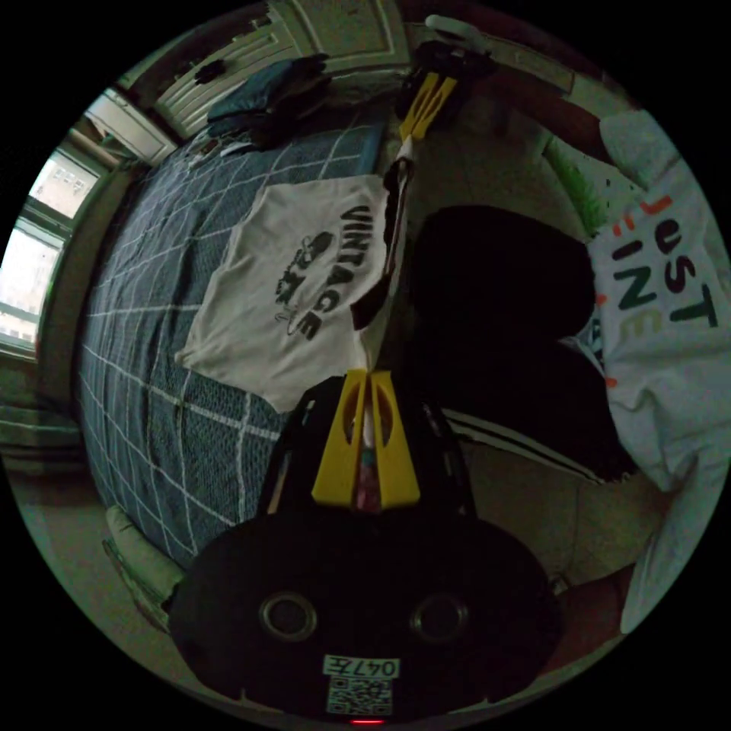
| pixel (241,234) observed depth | 36.1 cm |
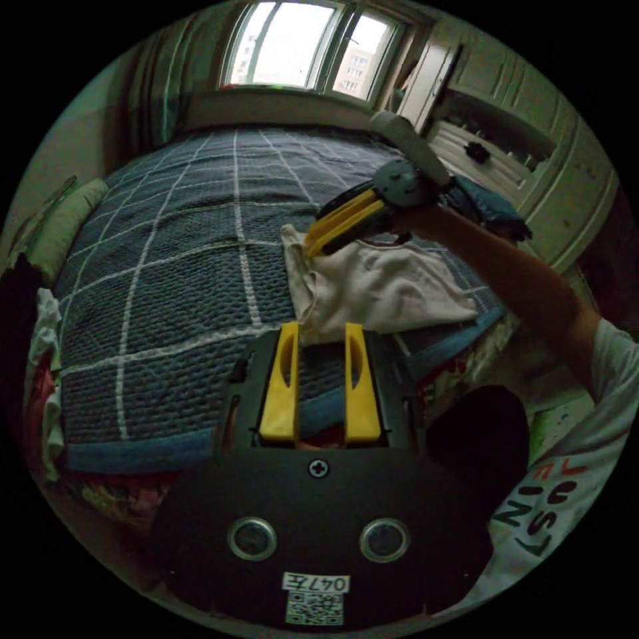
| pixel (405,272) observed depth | 37.5 cm |
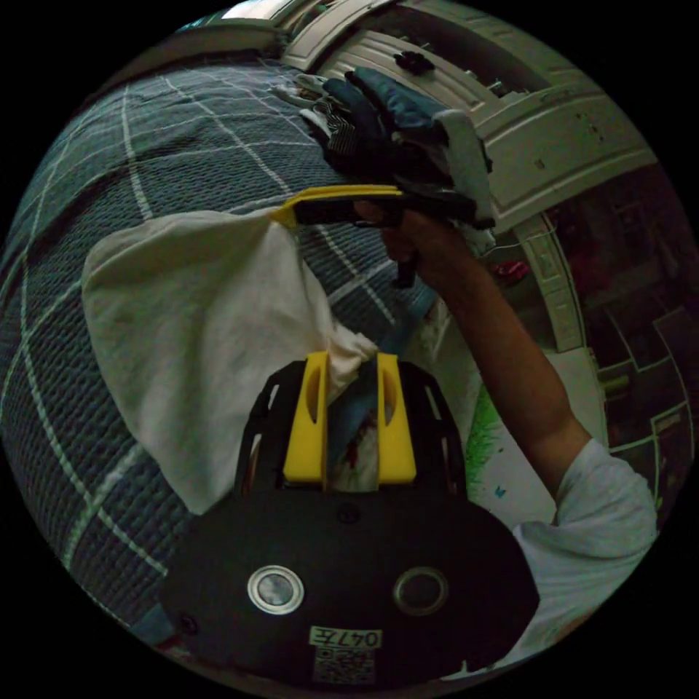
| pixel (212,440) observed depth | 12.8 cm |
